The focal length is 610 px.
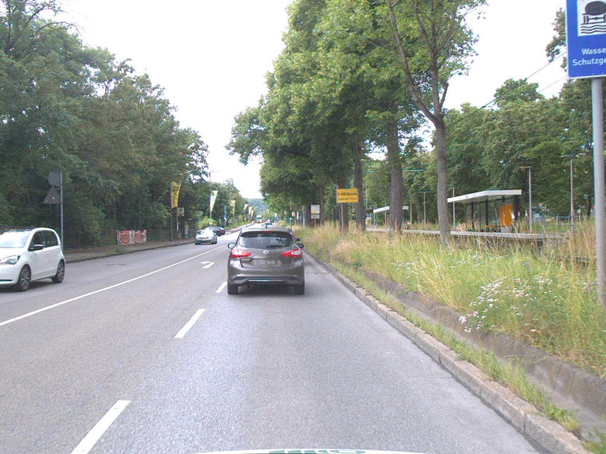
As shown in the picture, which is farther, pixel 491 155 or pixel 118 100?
pixel 491 155

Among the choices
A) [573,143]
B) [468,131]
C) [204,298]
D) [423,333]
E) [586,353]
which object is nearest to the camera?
[586,353]

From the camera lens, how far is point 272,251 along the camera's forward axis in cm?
1322

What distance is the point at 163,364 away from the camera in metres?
6.75

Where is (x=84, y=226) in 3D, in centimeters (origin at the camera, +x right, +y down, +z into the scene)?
(-1313, -1, 3641)

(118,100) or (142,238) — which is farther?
(142,238)

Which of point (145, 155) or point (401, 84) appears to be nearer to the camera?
point (401, 84)

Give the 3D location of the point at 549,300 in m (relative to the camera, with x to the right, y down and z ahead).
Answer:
(2.47, 0.70, 6.22)

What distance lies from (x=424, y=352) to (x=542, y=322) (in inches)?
78.8

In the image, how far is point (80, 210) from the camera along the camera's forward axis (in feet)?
121

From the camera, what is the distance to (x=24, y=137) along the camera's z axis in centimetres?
2681

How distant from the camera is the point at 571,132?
4666cm

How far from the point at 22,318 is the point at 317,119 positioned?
15360mm

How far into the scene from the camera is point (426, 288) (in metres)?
10.4

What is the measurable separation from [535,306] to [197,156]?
70.6m

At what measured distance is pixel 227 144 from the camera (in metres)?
38.4

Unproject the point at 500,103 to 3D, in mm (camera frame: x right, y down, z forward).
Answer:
(16199, -9707, 50727)

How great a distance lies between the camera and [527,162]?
45469 millimetres

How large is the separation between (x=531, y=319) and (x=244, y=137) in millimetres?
32132

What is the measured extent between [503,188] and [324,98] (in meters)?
33.6

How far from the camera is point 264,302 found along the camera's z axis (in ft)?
40.5

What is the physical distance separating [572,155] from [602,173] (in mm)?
8574

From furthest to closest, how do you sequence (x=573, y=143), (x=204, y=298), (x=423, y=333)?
(x=573, y=143) > (x=204, y=298) > (x=423, y=333)
